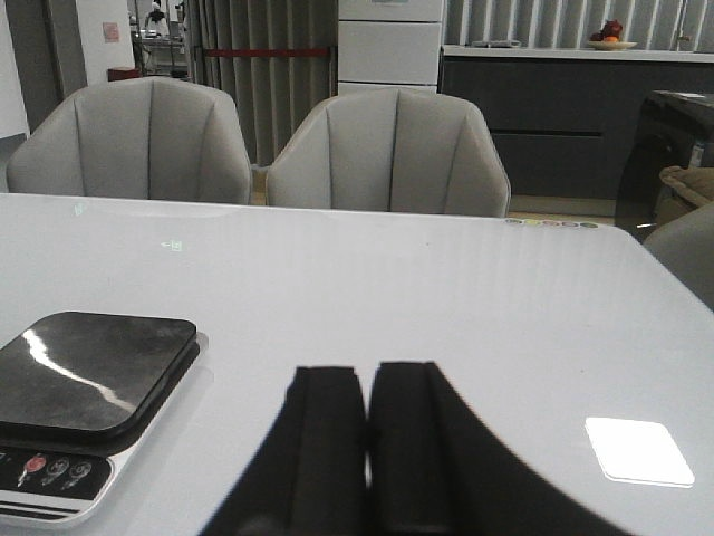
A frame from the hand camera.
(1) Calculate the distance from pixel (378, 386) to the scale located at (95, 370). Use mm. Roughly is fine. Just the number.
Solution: 344
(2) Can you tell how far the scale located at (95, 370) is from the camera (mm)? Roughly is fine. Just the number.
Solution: 400
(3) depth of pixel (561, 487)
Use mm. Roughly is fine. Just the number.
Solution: 361
